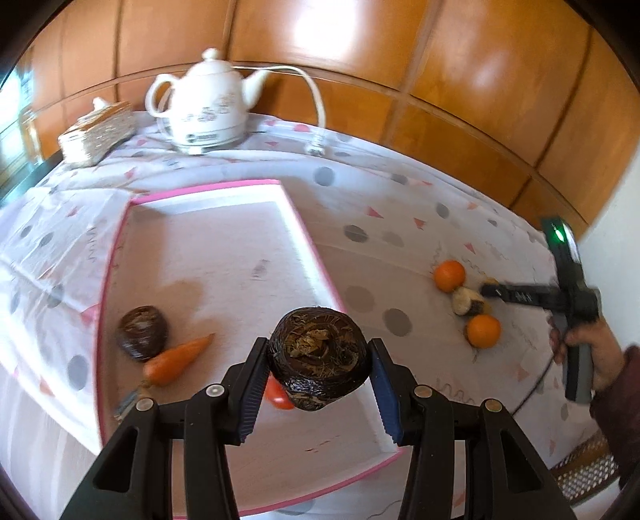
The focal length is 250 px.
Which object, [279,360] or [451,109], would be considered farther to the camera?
[451,109]

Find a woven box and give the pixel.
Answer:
[96,134]

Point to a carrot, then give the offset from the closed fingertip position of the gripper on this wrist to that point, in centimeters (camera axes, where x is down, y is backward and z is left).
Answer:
(175, 358), offset (1.9, -1.0, 9.6)

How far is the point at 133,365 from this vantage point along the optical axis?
139mm

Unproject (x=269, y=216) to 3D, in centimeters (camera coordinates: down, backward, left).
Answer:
(-7.1, -26.9, 5.5)

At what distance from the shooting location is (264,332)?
185 mm

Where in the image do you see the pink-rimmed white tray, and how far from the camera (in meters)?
(303,236), 0.223 meters

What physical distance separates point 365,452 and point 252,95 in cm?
51.1

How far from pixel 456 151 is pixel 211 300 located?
551 millimetres

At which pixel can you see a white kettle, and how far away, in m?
(204, 108), 0.294 m

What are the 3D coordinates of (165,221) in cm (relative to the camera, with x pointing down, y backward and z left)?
(-6.6, -23.5, 17.2)

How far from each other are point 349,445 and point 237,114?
47.4 centimetres

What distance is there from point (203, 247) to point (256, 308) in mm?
88

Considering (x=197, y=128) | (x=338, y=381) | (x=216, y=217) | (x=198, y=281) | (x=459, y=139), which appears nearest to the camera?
(x=338, y=381)

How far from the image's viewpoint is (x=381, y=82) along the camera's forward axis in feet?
1.167

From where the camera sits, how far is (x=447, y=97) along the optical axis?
0.342 meters

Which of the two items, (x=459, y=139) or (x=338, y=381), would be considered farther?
(x=459, y=139)

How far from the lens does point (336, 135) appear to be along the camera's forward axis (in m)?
0.438

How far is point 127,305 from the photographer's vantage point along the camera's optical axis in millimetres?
166

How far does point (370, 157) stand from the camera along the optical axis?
44.2cm

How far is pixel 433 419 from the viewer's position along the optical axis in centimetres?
6.0
